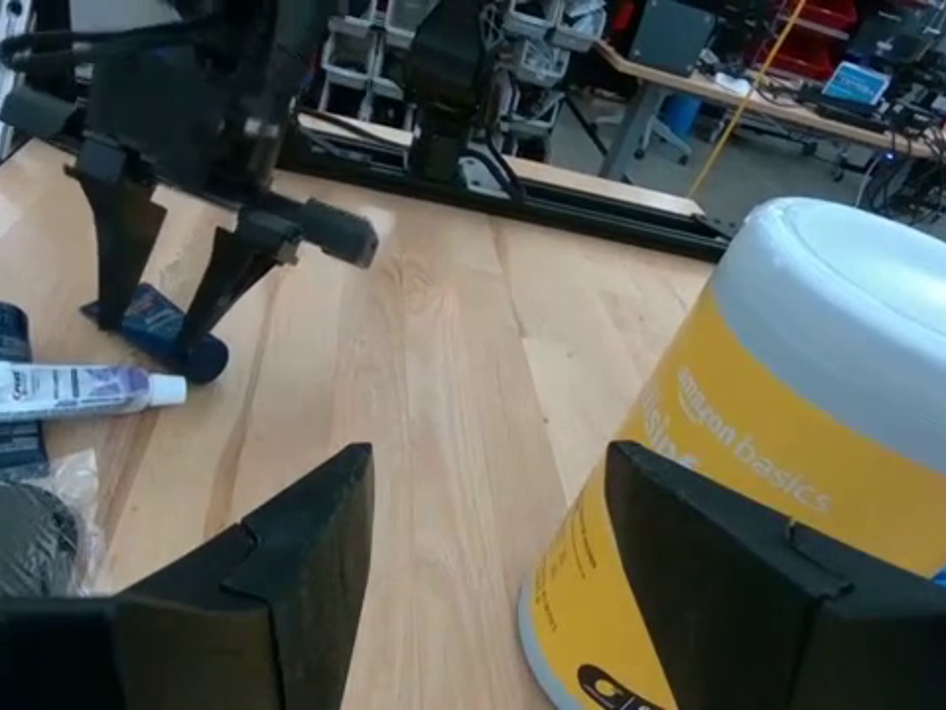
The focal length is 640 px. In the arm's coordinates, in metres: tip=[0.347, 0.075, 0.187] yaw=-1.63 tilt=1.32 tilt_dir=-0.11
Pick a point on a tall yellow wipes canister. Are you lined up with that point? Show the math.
Tall yellow wipes canister: pixel (818, 454)
Where the gripper would land if lowered vertically: below the picture
Error right in the picture ~ 0.101 m
Error up in the picture ~ 0.045 m
Picture right, in the arm's axes = (cos(yaw), sin(yaw)) = (cos(-1.63), sin(-1.63)) = (-0.059, -0.998)
Picture up, in the arm's axes = (-sin(yaw), cos(yaw)) = (0.998, -0.059)
Move = error right * picture right + error up * picture up = 0.101 * (-0.059, -0.998) + 0.045 * (0.998, -0.059) = (0.039, -0.103) m
Target = tip + move = (0.347, 0.075) + (0.039, -0.103) = (0.386, -0.028) m
Distance to move = sqrt(0.039**2 + (-0.103)**2) = 0.110 m
Lined up (within 0.02 m)? 0.110 >= 0.02, so no
